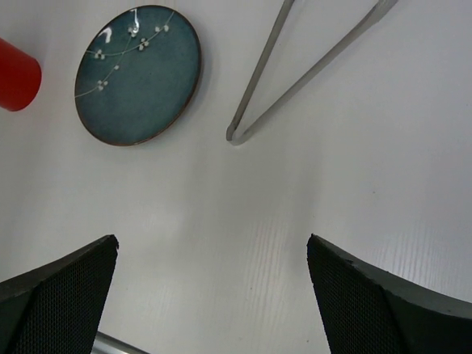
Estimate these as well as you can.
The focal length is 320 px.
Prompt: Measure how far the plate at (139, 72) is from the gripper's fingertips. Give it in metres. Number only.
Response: 0.393

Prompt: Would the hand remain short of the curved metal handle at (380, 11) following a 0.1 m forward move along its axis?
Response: Yes.

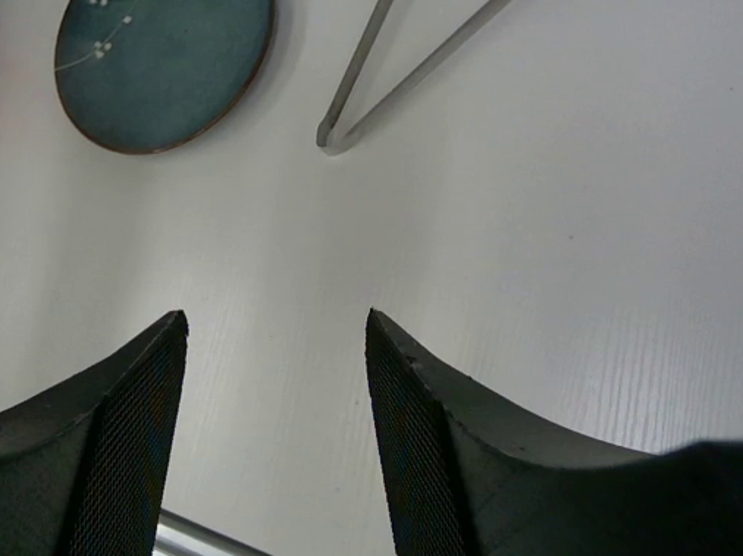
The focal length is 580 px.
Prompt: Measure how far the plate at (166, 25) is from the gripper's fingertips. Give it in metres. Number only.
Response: 0.411

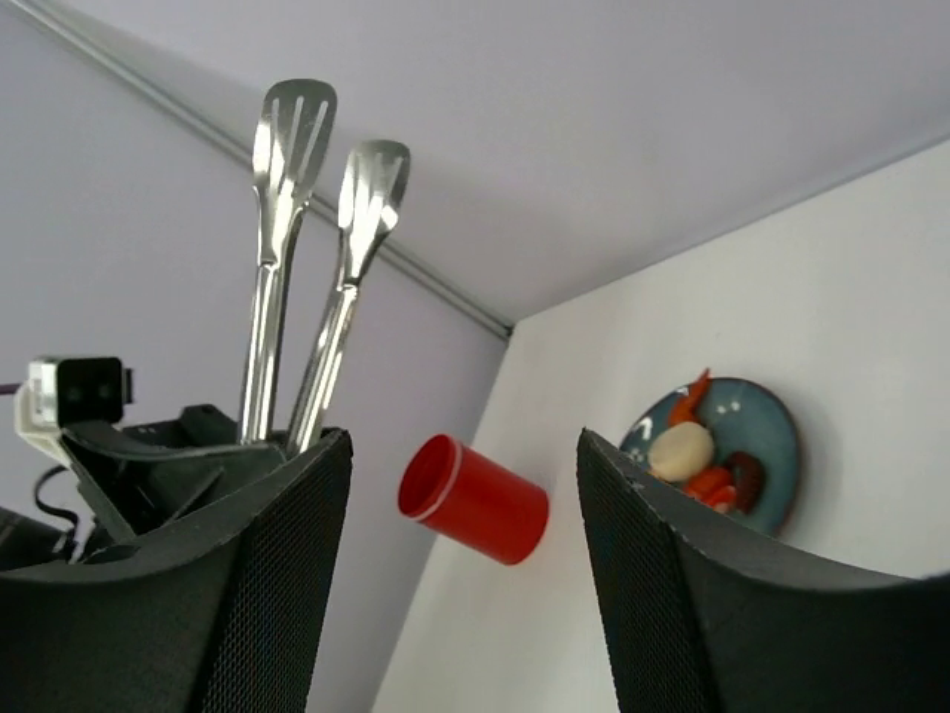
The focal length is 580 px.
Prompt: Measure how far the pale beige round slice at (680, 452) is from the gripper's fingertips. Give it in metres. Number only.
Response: 0.408

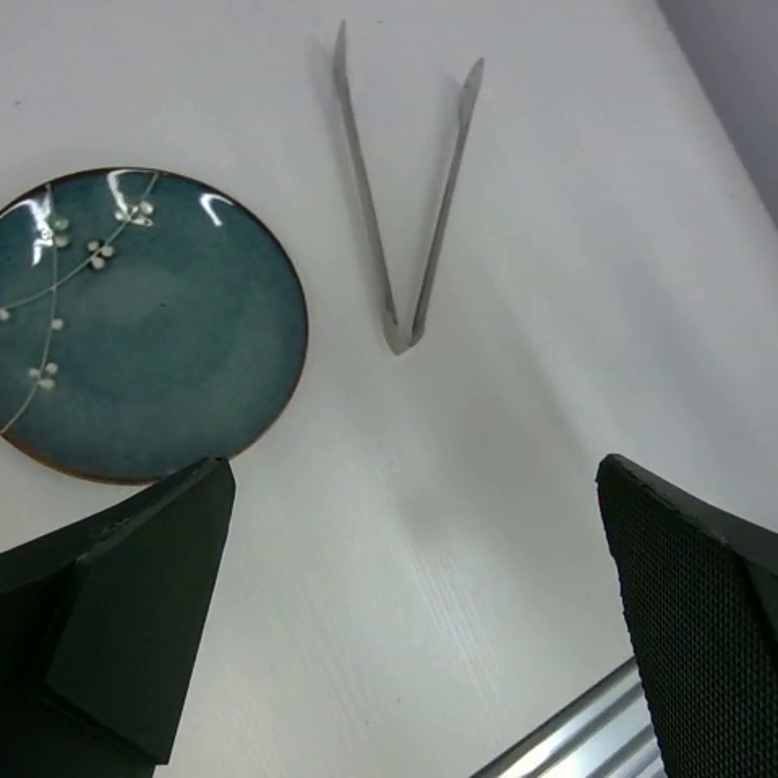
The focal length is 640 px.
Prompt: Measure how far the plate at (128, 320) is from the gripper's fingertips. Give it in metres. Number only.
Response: 0.326

